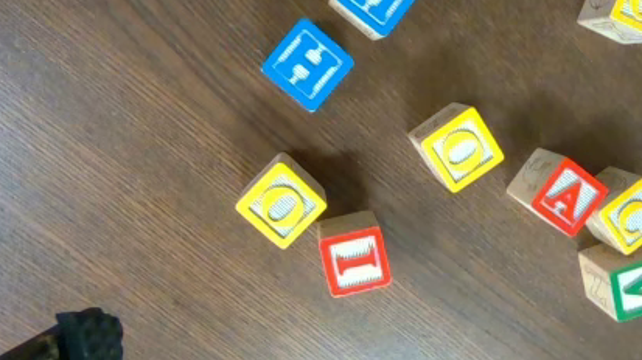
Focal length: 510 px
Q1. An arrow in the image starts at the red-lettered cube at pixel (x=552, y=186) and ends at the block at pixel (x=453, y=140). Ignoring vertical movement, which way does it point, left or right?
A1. left

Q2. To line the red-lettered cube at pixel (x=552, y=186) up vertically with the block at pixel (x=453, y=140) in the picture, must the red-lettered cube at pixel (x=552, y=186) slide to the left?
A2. yes

